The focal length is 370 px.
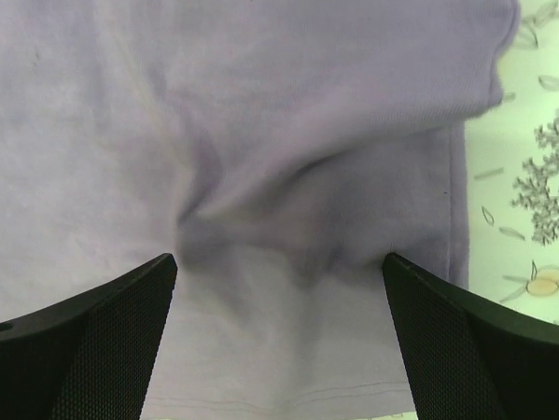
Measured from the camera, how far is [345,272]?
6.17 inches

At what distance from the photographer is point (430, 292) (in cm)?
10.2

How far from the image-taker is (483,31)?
0.105 m

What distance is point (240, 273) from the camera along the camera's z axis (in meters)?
0.171

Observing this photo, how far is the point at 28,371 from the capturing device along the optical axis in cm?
6.4

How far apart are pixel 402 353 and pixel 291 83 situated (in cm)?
10.0

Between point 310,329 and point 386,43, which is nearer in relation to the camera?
point 386,43

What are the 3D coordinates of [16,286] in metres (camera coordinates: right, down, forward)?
(-0.155, 0.045, 0.214)

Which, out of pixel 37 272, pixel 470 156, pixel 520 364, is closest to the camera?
pixel 520 364

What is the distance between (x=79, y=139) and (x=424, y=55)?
13.5 centimetres

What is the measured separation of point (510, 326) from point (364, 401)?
14.7cm

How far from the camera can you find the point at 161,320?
0.436 ft

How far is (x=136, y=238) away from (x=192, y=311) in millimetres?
48

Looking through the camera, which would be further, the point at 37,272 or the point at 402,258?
the point at 37,272

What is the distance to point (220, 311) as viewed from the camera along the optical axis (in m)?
0.186

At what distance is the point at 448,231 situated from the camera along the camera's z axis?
0.443ft

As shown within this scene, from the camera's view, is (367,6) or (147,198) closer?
(367,6)

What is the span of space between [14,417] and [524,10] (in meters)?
0.151

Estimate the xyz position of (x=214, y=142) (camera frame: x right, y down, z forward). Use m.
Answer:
(-0.025, -0.026, 0.140)

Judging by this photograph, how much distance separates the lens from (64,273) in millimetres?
199

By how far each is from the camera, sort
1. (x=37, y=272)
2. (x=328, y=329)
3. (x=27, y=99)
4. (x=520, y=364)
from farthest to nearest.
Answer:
(x=37, y=272) → (x=328, y=329) → (x=27, y=99) → (x=520, y=364)

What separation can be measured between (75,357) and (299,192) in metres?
0.092

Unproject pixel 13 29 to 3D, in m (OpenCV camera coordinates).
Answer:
(-0.098, -0.066, 0.135)
